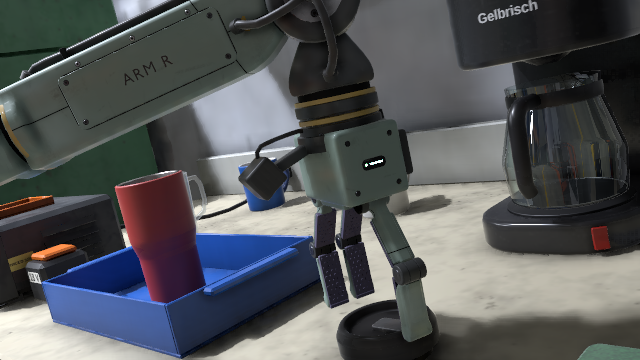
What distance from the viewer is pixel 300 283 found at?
27.02 inches

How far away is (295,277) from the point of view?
26.83 inches

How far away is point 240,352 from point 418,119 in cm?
68.1

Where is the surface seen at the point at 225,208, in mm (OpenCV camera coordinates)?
(-210, 63, 1357)

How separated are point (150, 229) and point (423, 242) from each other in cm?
33.4

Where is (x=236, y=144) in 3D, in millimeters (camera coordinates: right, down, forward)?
(-207, -88, 1516)

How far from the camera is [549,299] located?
0.527 m

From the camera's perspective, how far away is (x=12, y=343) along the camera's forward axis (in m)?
0.735

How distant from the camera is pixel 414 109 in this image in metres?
1.131

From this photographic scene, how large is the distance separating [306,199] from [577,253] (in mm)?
700

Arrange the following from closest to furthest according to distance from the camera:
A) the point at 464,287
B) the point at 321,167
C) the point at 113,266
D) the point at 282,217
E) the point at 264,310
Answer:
the point at 321,167 → the point at 464,287 → the point at 264,310 → the point at 113,266 → the point at 282,217

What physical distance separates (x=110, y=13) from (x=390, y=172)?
1.377 m

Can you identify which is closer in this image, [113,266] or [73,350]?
[73,350]

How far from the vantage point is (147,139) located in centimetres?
166.0

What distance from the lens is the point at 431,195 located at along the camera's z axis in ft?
3.382

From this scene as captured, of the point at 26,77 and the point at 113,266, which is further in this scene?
the point at 113,266

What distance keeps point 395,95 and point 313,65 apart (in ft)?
2.417

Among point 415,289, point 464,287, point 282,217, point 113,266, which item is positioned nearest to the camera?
point 415,289

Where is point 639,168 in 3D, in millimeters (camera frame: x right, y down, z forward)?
(374, -13, 715)

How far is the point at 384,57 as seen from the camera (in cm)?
114.6

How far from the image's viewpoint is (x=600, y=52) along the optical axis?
0.710 m

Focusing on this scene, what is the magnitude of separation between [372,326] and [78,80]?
29.2 centimetres

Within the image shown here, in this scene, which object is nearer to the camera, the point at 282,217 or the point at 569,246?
the point at 569,246
